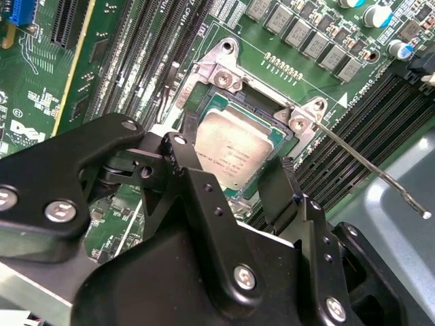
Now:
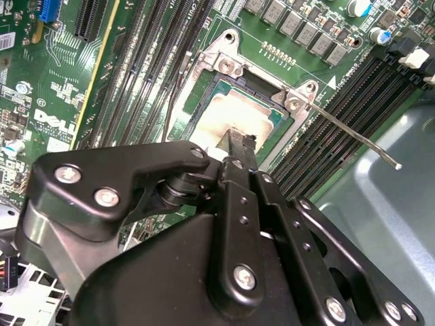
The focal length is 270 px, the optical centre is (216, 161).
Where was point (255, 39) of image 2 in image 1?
[256, 50]
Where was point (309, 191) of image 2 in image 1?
hidden
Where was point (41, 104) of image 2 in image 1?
[17, 115]
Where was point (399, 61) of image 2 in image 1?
[423, 79]
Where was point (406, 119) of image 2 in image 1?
[426, 142]
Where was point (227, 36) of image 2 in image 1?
[225, 45]
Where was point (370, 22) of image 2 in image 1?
[389, 33]
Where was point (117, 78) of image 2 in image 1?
[101, 89]
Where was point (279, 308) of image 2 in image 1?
on the gripper
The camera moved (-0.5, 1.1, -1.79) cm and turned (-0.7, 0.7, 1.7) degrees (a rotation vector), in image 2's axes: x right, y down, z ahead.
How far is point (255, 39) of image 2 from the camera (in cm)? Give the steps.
Same point in image 1: (256, 50)
Lens distortion: small
With the camera's turn undone = (256, 50) rotated by (0.7, -0.7, -1.7) degrees = (249, 45)
Parallax in x = 249 − 255 = -6 px, too small to triangulate
Depth by eye ≈ 14.4 cm
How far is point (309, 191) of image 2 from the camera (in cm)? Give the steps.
Same point in image 1: hidden, so can't triangulate
Depth by eye ≈ 20.1 cm
